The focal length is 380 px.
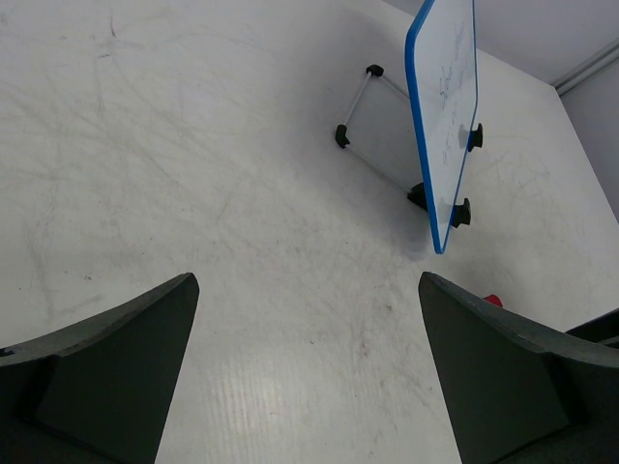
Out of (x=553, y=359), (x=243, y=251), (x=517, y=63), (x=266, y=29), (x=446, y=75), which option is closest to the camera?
(x=553, y=359)

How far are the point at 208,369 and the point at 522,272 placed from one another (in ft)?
1.33

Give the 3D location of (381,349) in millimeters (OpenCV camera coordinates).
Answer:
(58, 94, 321)

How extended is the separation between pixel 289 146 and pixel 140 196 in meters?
0.15

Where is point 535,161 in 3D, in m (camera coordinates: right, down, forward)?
(0.369, -0.126, 0.622)

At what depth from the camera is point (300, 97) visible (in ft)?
1.28

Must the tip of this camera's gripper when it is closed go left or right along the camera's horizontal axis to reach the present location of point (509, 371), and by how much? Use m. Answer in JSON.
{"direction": "right", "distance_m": 0.045}

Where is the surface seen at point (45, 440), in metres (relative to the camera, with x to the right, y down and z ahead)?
(-0.048, 0.037, 0.068)

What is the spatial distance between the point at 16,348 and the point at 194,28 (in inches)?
14.12

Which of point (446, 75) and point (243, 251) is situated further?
point (446, 75)

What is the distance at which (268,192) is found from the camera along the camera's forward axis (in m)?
0.32

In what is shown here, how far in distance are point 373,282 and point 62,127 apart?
0.27 meters

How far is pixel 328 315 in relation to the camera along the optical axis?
307 mm

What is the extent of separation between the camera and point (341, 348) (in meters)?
0.30

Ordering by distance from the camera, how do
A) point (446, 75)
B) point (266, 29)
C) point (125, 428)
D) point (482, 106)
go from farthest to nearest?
point (482, 106)
point (266, 29)
point (446, 75)
point (125, 428)

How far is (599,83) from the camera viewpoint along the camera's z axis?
780mm

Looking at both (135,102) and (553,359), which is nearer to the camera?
(553,359)

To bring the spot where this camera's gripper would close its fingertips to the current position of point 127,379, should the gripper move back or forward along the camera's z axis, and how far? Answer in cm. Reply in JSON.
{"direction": "back", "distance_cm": 5.5}

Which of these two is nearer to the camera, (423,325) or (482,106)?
(423,325)

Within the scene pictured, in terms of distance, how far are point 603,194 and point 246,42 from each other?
719mm

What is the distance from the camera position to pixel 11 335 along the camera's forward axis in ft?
0.67

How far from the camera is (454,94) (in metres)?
0.37

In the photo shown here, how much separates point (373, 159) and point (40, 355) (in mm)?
376

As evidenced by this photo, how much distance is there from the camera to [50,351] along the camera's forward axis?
0.244ft

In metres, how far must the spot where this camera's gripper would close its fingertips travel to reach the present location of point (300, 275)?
0.16

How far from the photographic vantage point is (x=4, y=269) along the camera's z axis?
8.36 inches

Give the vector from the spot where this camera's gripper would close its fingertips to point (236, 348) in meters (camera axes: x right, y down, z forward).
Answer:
(-0.051, 0.059, 0.111)
